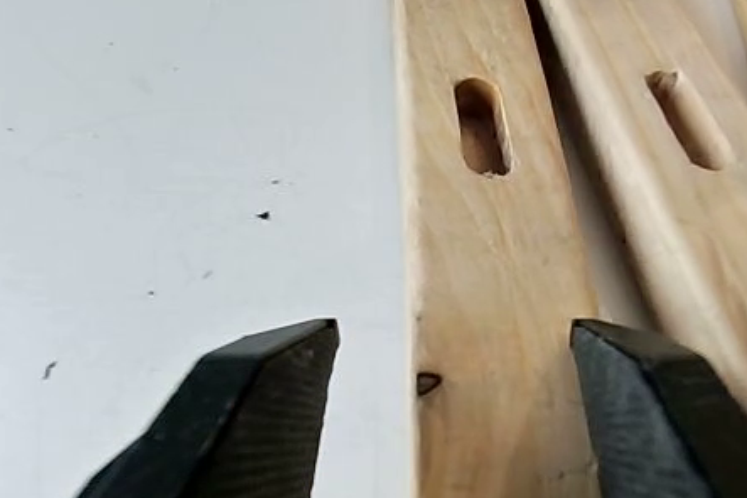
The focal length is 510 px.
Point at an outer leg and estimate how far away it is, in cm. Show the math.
Location: (478, 245)
Endpoints: (408, 279), (593, 272)
Size in the image = √((593 - 408)² + (279 - 272)²) = 185 px
Real size ≈ 3.8 cm
Depth = focal length · real size / size in the image = 510 · 3.8 / 185 = 10.5 cm
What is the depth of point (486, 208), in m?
0.112
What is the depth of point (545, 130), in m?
0.122
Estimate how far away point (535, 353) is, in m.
0.097
